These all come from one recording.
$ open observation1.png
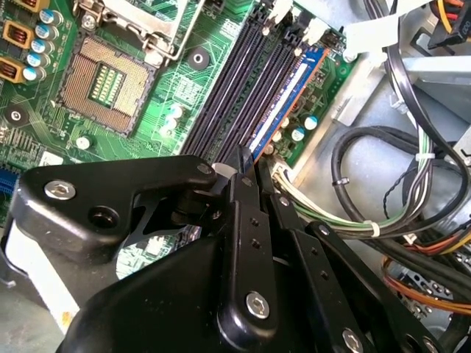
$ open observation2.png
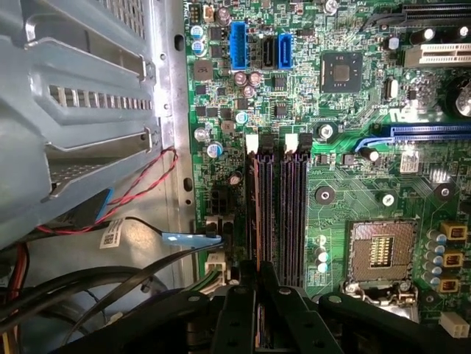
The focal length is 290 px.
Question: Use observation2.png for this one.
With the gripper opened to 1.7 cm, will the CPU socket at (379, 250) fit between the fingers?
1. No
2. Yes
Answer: 1

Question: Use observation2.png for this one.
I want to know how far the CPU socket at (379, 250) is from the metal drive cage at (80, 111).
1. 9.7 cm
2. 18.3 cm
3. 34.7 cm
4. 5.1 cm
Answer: 2

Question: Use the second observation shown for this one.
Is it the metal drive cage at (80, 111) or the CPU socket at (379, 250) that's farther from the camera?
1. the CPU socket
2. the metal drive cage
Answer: 1

